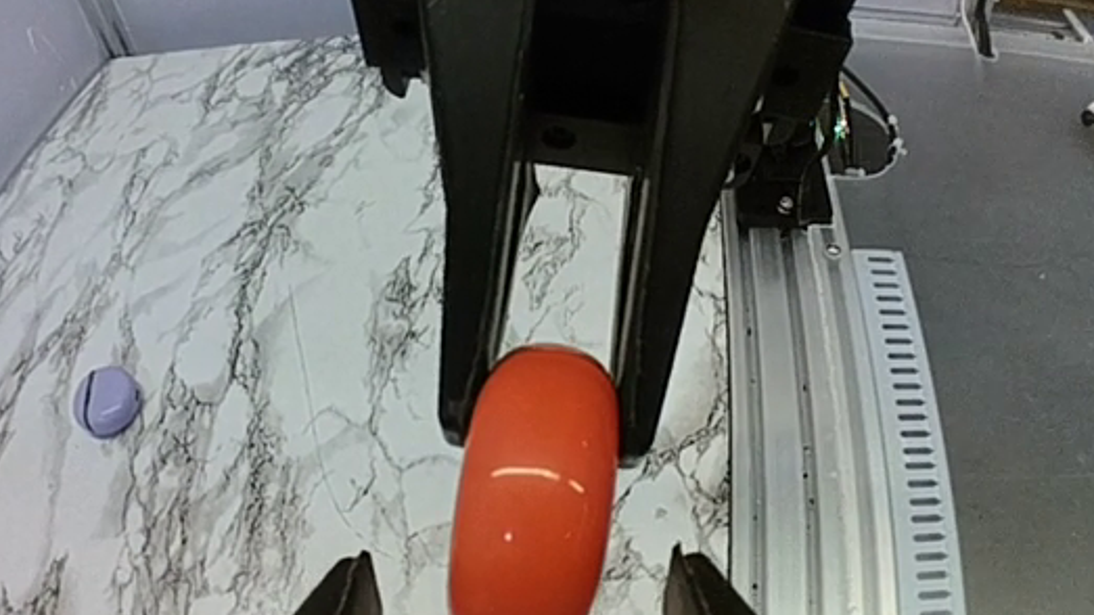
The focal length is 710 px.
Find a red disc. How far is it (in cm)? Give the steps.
Location: (540, 448)
Edges: (459, 498), (609, 518)
Span in pixels = √((609 − 459)² + (518 − 498)²) = 151 px
True span ≈ 1.8 cm
Depth = focal length × true span / span in pixels = 710 × 1.8 / 151 = 8.5 cm
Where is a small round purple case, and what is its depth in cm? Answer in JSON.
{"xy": [109, 392], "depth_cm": 40.6}
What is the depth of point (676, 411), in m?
0.378
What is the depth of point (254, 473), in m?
0.379
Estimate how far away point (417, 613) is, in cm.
31.6
